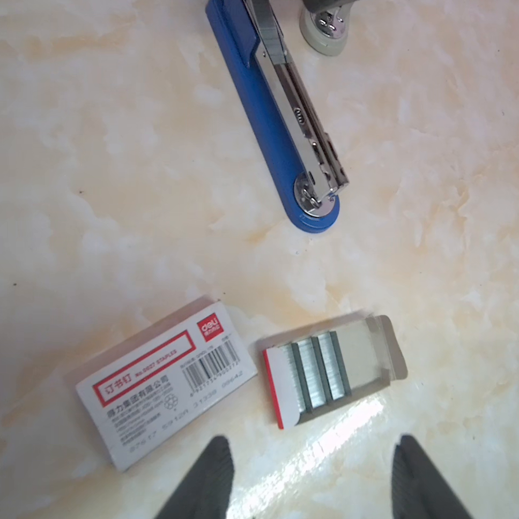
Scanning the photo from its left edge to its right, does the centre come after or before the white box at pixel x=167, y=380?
after
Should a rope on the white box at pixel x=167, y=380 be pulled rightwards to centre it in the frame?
yes
